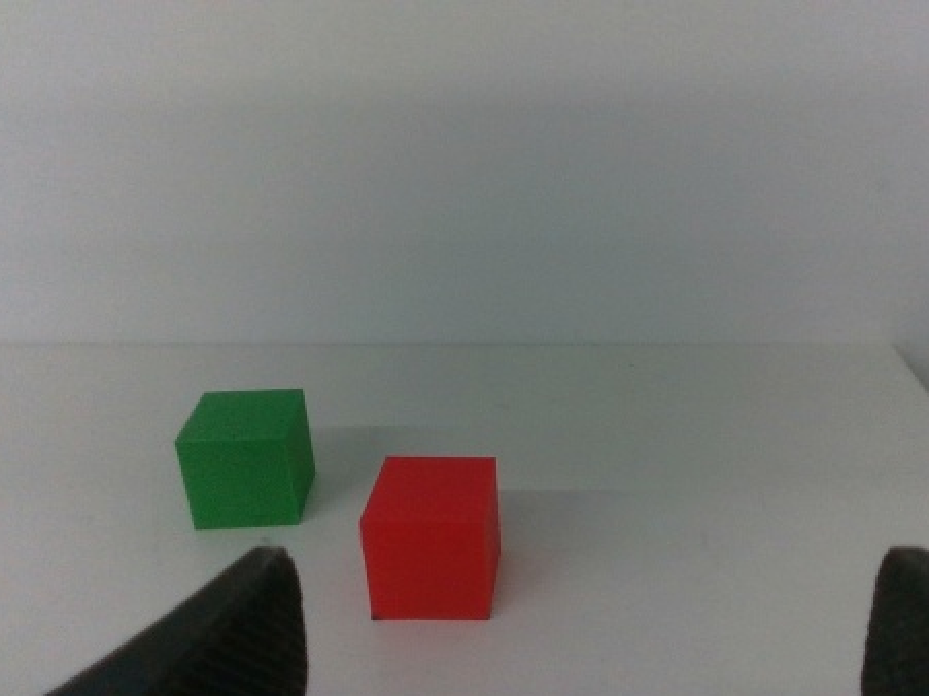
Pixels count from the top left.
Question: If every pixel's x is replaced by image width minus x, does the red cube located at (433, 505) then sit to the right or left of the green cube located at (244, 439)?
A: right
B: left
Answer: B

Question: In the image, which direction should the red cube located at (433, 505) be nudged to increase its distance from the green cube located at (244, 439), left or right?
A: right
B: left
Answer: A

